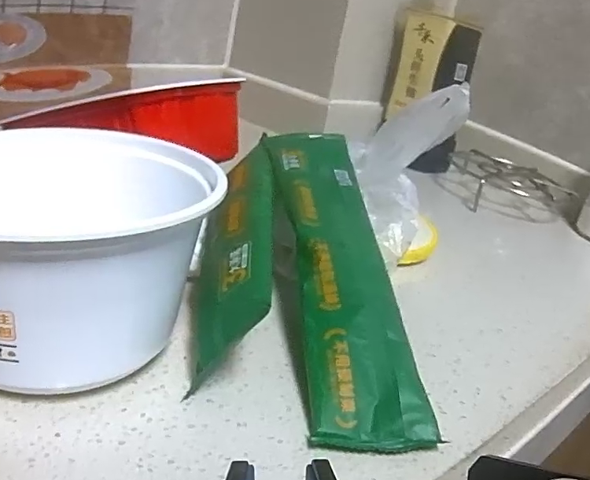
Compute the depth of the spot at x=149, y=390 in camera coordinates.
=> 24.6 cm
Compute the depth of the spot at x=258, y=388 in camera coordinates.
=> 26.2 cm
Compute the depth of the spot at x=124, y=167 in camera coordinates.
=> 28.4 cm
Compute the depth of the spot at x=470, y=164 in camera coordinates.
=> 68.3 cm
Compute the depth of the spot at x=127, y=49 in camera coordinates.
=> 66.5 cm
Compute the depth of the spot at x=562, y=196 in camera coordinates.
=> 64.5 cm
